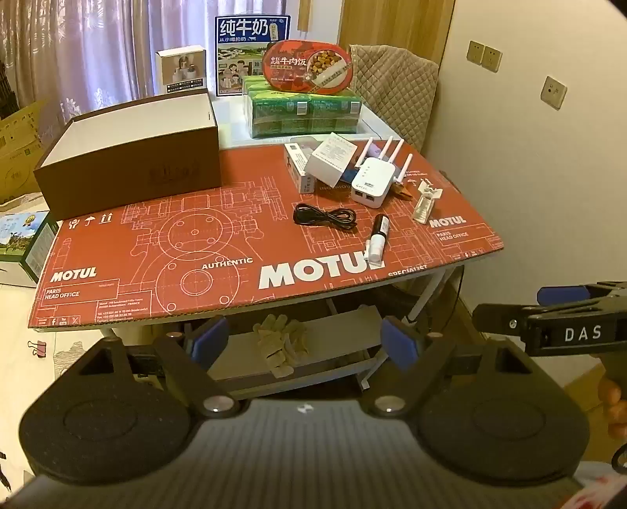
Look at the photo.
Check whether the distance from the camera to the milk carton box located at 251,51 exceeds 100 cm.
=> No.
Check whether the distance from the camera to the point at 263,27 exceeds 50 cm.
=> Yes.
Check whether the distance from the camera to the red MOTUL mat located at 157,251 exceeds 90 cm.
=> No.
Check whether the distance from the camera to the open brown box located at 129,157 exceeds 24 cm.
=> Yes.
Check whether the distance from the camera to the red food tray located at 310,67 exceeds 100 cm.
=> No.
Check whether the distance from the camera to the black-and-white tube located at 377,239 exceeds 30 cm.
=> Yes.
